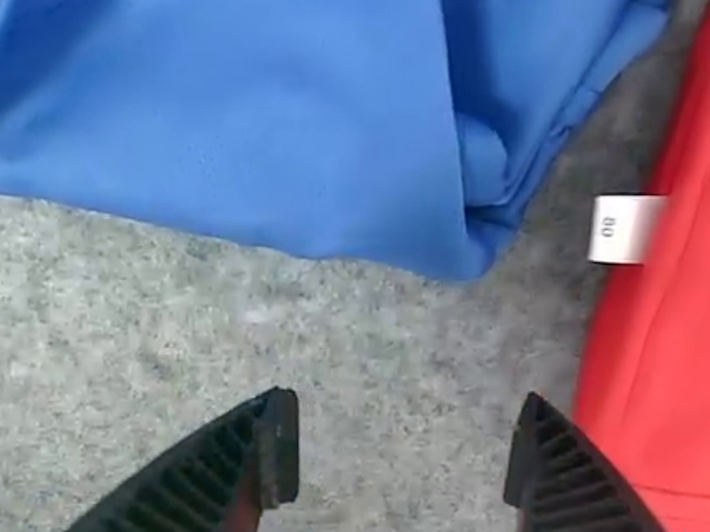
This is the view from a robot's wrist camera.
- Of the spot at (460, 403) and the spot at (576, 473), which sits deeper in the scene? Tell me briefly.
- Probably the spot at (460, 403).
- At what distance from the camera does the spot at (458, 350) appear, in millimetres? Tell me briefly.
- 190 mm, roughly.
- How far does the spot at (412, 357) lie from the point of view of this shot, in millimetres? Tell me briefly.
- Close to 190 mm.
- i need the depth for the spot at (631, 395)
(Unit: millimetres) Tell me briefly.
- Its depth is about 163 mm.
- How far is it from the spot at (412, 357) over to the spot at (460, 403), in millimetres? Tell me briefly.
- 19 mm
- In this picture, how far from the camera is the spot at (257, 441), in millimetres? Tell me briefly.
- Depth: 118 mm.
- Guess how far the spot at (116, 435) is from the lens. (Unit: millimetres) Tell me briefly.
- It's 191 mm away.
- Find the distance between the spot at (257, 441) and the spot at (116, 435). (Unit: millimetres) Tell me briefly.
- ~88 mm
